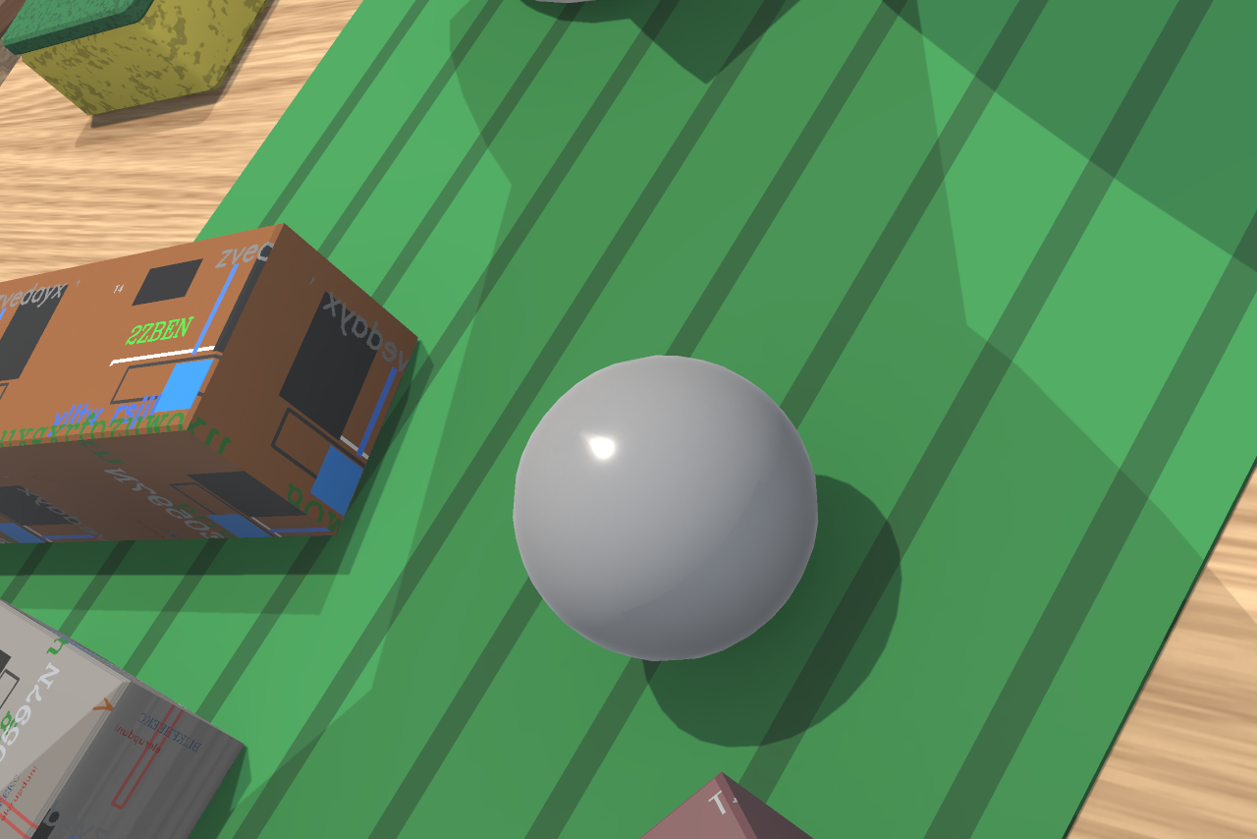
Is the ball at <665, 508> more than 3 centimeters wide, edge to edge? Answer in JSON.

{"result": true}

